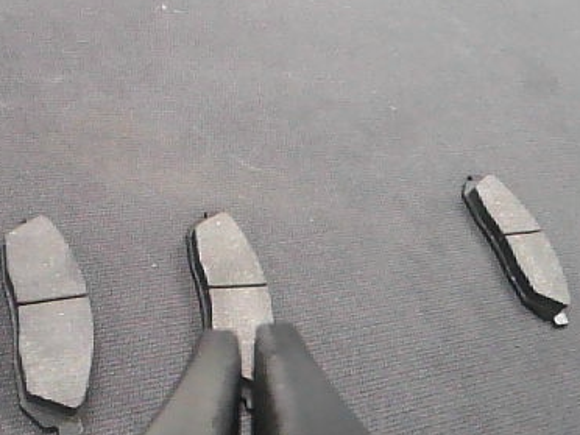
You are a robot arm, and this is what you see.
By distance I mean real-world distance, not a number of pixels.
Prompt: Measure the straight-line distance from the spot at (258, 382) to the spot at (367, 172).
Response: 398 mm.

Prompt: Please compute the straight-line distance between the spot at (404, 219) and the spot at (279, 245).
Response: 93 mm.

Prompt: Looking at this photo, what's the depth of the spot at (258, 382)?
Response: 108 mm.

